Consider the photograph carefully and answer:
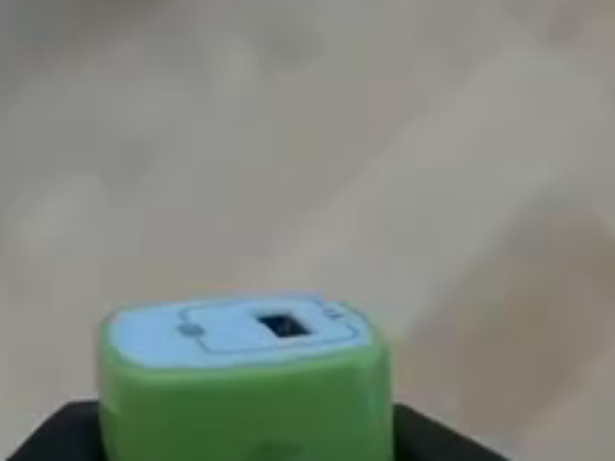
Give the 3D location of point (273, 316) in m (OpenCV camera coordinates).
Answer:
(-0.004, 0.009, 0.098)

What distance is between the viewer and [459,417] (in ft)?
0.94

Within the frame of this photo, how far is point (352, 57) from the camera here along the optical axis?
0.34 metres

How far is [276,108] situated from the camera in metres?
0.32

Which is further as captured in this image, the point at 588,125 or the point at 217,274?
the point at 588,125

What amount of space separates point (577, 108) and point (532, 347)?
102 millimetres

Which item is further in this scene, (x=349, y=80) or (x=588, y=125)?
(x=588, y=125)

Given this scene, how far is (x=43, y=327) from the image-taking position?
0.25 metres

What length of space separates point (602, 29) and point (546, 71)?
1.48 inches

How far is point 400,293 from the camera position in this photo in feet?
0.98

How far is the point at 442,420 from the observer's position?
28.3cm

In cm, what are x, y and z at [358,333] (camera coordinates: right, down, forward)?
(0.5, 1.0, 9.1)

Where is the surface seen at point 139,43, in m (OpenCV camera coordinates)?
(-0.059, -0.064, 0.311)

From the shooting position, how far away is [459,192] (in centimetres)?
32.5

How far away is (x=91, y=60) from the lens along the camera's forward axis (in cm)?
30.2

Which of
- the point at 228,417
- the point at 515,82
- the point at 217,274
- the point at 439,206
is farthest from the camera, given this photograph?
the point at 515,82

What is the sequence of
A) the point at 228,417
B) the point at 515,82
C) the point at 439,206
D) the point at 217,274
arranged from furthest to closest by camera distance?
the point at 515,82 → the point at 439,206 → the point at 217,274 → the point at 228,417

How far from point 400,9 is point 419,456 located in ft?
0.94

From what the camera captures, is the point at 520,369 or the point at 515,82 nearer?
the point at 520,369

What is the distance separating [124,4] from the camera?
1.041 feet

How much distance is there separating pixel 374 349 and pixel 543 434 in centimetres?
22.0

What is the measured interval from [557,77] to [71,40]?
0.599ft

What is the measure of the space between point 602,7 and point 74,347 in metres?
0.26
